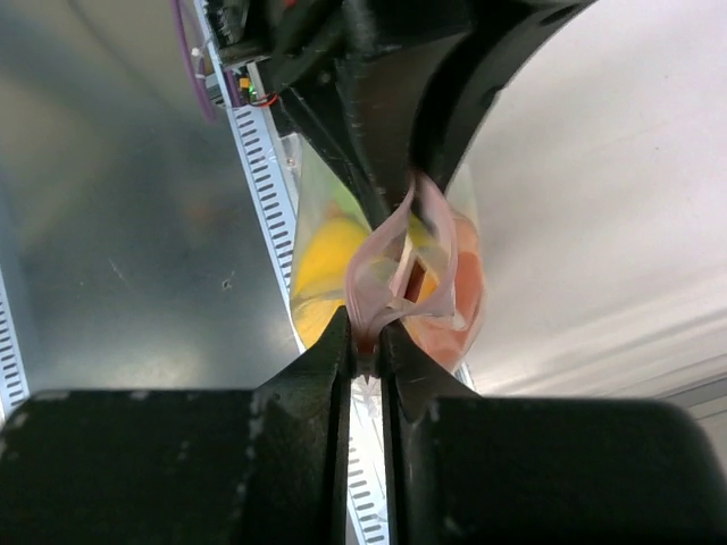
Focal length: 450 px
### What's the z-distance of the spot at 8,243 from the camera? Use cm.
54.2 centimeters

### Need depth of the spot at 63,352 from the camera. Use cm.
52.6 centimeters

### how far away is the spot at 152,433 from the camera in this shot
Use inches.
1.3 inches

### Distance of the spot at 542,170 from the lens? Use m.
0.434 meters

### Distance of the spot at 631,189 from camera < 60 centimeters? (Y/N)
Y

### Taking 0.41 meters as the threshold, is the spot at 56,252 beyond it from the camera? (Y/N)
Y

